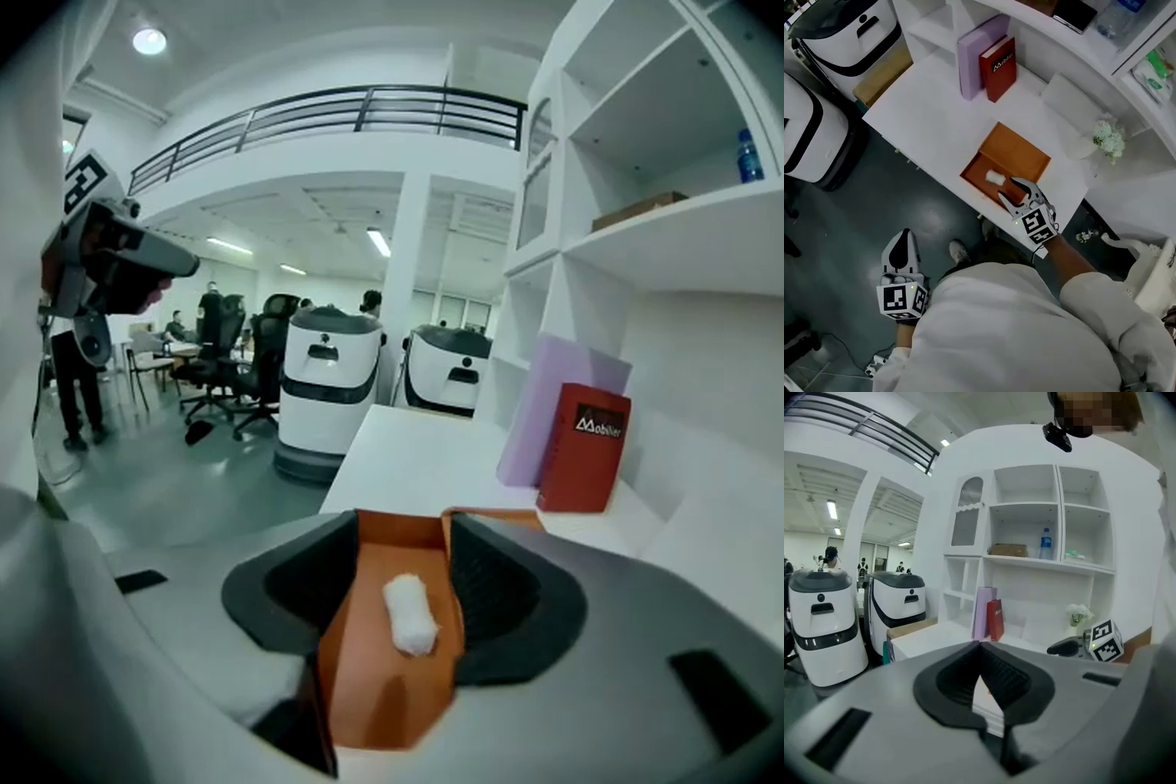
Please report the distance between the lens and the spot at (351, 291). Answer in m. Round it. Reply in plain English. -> The spot at (351, 291) is at a depth of 4.3 meters.
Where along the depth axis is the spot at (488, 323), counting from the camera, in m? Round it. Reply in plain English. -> From the look of it, the spot at (488, 323) is 4.0 meters from the camera.
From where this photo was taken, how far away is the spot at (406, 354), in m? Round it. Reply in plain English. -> The spot at (406, 354) is at a depth of 1.4 meters.
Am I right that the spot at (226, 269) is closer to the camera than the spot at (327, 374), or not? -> no
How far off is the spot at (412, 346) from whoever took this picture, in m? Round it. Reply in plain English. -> Measured from the camera, the spot at (412, 346) is 1.3 meters away.
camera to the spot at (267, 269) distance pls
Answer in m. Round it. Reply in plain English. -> Seen from the camera, the spot at (267, 269) lies at a depth of 4.3 meters.
